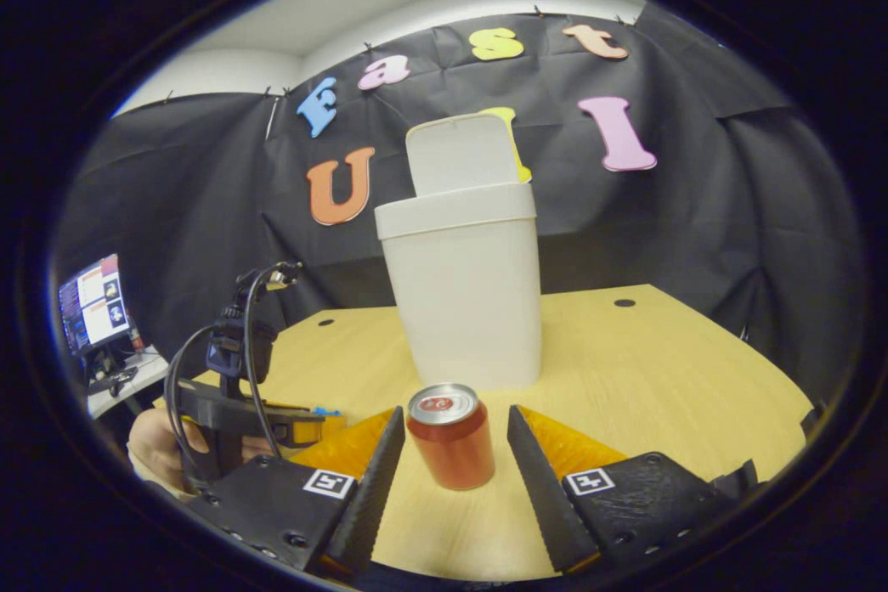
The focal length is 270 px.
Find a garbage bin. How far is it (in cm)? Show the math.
Location: (466, 290)
Endpoints: (387, 270), (537, 243)
Size in the image = sqrt((537 - 387)**2 + (270 - 243)**2) = 152 px
Physical size ~ 18.4 cm
Depth = focal length * physical size / size in the image = 270 * 18.4 / 152 = 32.7 cm
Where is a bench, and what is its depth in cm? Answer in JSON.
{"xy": [675, 380], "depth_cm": 26.4}
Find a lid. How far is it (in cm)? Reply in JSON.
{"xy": [460, 155], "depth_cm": 42.8}
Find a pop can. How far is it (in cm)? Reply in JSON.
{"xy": [450, 436], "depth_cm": 16.6}
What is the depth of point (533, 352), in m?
0.348
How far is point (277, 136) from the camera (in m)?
0.838
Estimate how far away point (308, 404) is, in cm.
36.0
